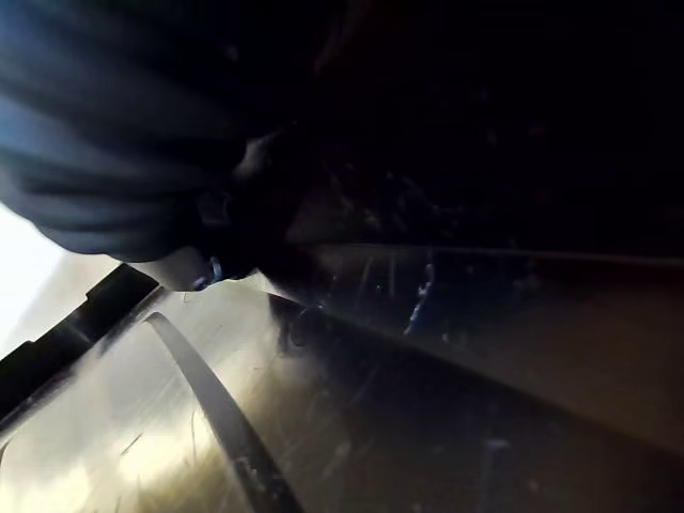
est. distance the surface at column 260, row 372 to the surface at column 346, row 460:
3.4 cm
lens-to-surface at column 260, row 372 distance:
8.3 cm
the surface at column 606, row 335 camera range:
4.7 cm
estimated depth of the surface at column 367, row 371:
6.5 cm
